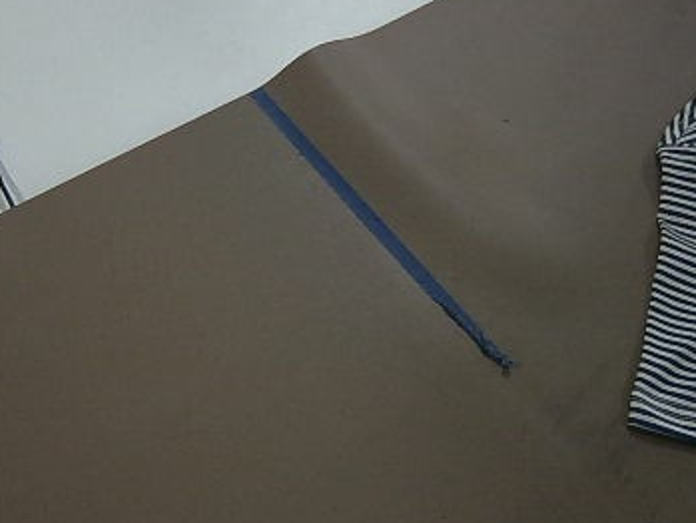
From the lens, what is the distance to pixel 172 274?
540 millimetres

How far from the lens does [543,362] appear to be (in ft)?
1.69

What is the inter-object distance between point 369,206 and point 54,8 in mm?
405

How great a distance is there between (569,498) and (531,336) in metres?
0.09

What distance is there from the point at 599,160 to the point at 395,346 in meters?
0.19

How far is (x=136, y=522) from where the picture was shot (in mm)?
460

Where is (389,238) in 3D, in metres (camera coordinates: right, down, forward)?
(0.025, -0.014, 0.557)

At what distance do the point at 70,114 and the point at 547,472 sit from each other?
1.561 feet

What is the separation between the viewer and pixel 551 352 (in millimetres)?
517

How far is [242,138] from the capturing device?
1.953 feet

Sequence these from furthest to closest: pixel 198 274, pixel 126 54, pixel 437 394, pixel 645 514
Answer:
pixel 126 54 → pixel 198 274 → pixel 437 394 → pixel 645 514

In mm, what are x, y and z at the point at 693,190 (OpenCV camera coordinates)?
(214, -44, 578)

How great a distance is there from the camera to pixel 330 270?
21.41 inches

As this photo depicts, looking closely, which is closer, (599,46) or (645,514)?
(645,514)

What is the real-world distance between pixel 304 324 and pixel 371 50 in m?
0.22

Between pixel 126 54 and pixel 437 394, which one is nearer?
pixel 437 394

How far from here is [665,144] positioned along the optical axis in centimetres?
59.8

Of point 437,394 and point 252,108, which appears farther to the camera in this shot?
point 252,108

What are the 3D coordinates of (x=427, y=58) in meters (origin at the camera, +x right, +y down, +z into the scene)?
(0.055, -0.139, 0.639)

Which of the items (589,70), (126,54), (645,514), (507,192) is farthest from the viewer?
(126,54)

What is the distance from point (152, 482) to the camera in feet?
1.55

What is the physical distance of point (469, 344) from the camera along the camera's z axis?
0.52 metres

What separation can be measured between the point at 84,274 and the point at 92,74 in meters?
0.29
